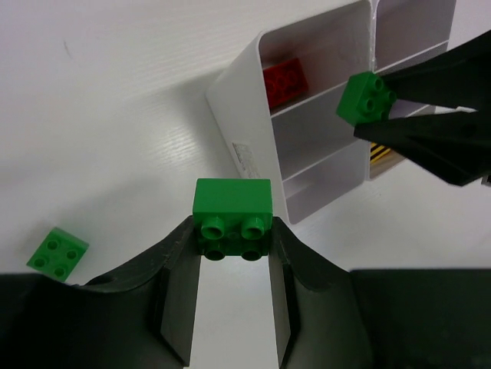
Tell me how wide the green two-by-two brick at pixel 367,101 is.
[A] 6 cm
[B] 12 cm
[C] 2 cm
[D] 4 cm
[D] 4 cm
